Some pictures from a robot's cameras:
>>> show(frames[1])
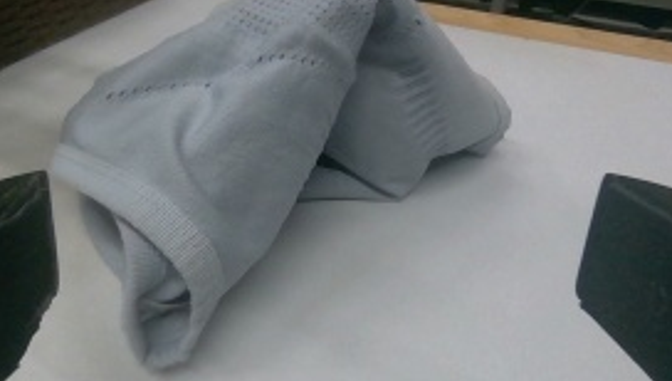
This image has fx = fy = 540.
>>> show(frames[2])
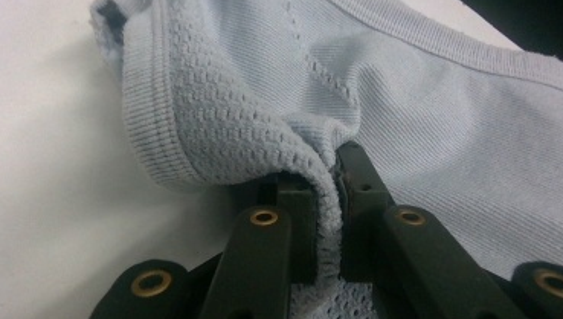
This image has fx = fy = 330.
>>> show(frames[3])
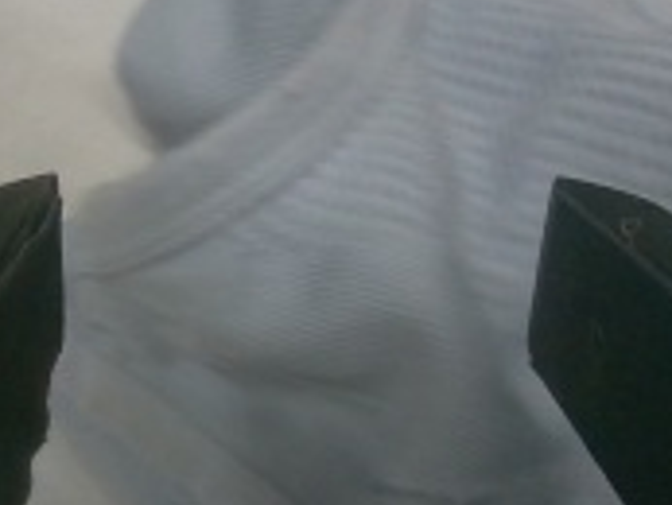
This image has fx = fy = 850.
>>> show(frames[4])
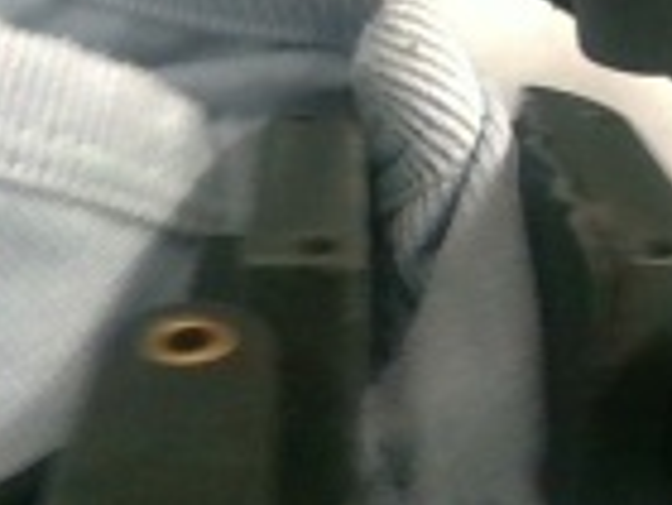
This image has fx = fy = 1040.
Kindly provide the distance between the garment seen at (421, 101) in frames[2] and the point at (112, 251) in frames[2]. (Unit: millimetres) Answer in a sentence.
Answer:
The point at (112, 251) in frames[2] lies at a distance from the garment seen at (421, 101) in frames[2] of about 146 mm.
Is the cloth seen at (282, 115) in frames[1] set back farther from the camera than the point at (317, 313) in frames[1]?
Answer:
no
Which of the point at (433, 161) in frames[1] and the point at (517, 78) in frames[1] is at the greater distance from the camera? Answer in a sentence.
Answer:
Of the point at (433, 161) in frames[1] and the point at (517, 78) in frames[1], the one sitting further away is the point at (517, 78) in frames[1].
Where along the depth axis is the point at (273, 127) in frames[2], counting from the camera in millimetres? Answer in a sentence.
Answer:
The picture puts the point at (273, 127) in frames[2] at a depth of 84 mm.
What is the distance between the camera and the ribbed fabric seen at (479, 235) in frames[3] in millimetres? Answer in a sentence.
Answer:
Looking through the camera, the ribbed fabric seen at (479, 235) in frames[3] is about 178 mm away.
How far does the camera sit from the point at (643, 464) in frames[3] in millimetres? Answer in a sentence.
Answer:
The point at (643, 464) in frames[3] sits 88 mm from the camera.
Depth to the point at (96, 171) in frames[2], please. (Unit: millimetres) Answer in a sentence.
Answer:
The depth of the point at (96, 171) in frames[2] is 119 mm.
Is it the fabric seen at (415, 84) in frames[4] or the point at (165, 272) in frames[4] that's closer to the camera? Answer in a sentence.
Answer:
Of the fabric seen at (415, 84) in frames[4] and the point at (165, 272) in frames[4], the shallower in depth is the fabric seen at (415, 84) in frames[4].
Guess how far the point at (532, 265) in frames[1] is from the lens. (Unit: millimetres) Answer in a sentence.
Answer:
The depth of the point at (532, 265) in frames[1] is 260 mm.
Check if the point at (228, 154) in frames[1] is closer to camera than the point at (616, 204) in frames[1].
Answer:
no
